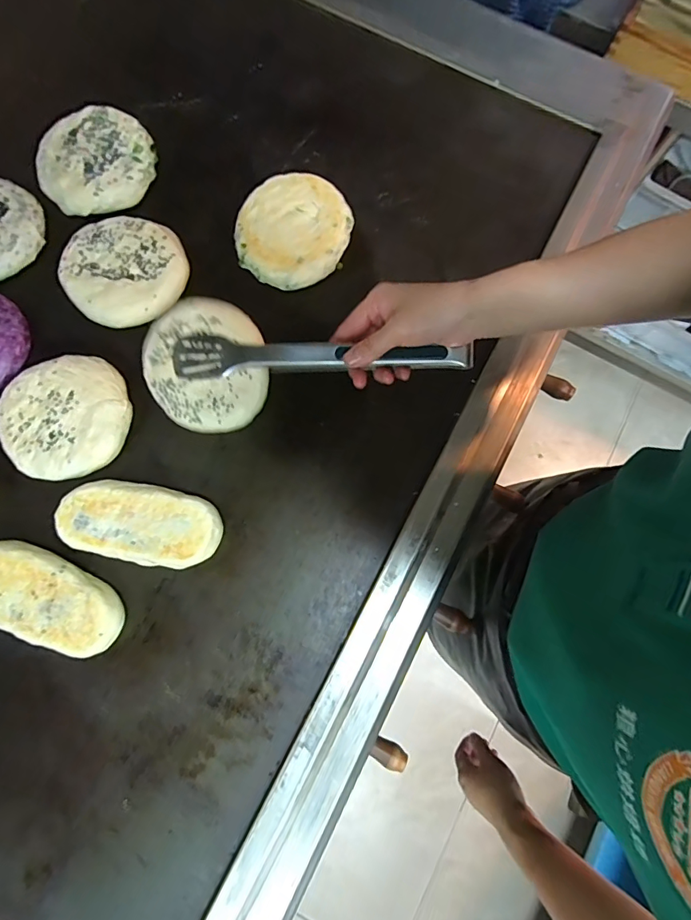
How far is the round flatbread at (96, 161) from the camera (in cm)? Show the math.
Endpoints: (35, 159), (158, 159)
True span ≈ 13.4 cm
Apparent span = 158 - 35 = 123 px
Focal length ≈ 440 px
Depth = focal length × true span / apparent span = 440 × 13.4 / 123 = 47.9 cm
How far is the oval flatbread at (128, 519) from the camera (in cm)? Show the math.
Endpoints: (58, 505), (221, 542)
True span ≈ 15.4 cm
Apparent span = √((221 - 58)² + (542 - 505)²) = 167 px
Depth = focal length × true span / apparent span = 440 × 15.4 / 167 = 40.6 cm
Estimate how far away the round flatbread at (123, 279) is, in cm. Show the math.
Endpoints: (57, 270), (190, 271)
True span ≈ 13.9 cm
Apparent span = √((190 - 57)² + (271 - 270)²) = 133 px
Depth = focal length × true span / apparent span = 440 × 13.9 / 133 = 46.0 cm
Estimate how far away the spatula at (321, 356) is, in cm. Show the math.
Endpoints: (172, 356), (472, 356)
True span ≈ 27.8 cm
Apparent span = 472 - 172 = 300 px
Depth = focal length × true span / apparent span = 440 × 27.8 / 300 = 40.8 cm
